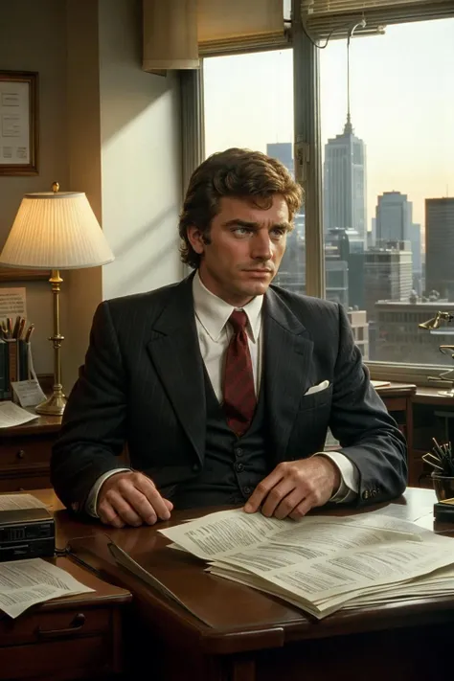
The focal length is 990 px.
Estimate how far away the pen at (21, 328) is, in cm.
375.8
